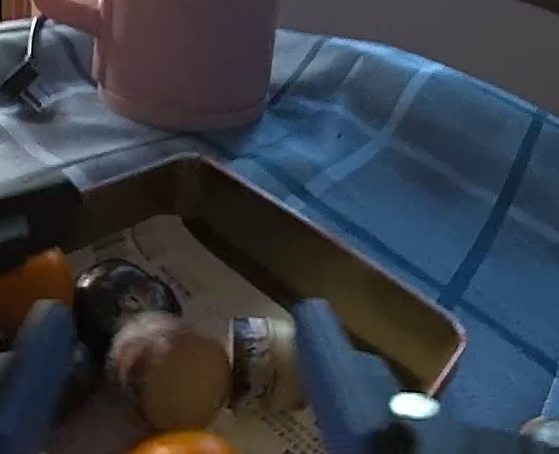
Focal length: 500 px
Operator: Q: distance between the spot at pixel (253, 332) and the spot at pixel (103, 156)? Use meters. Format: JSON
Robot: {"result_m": 0.163}
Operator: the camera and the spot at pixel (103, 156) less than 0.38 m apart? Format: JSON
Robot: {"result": true}
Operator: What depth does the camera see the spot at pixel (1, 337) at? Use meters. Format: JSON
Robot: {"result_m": 0.156}
